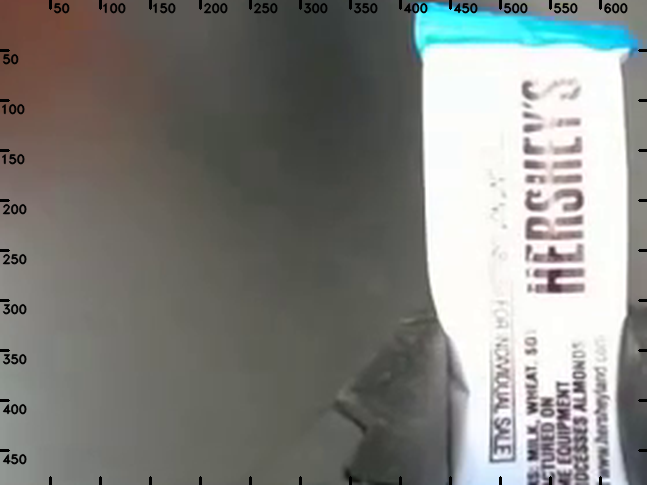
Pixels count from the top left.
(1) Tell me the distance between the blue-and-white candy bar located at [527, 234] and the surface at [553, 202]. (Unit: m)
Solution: approximately 0.005 metres
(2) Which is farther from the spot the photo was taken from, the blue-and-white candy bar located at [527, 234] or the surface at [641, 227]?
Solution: the surface at [641, 227]
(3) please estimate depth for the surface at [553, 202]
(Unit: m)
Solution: approximately 0.092 metres
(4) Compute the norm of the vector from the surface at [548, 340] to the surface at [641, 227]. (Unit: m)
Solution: approximately 0.083 metres
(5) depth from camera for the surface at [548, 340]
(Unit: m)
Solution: approximately 0.091 metres
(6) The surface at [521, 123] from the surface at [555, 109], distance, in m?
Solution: approximately 0.005 metres
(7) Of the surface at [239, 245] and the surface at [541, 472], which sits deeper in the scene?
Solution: the surface at [239, 245]
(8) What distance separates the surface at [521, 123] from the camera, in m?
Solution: approximately 0.094 metres
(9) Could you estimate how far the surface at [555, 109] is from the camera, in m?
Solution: approximately 0.094 metres
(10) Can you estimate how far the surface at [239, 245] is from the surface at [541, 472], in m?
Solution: approximately 0.119 metres
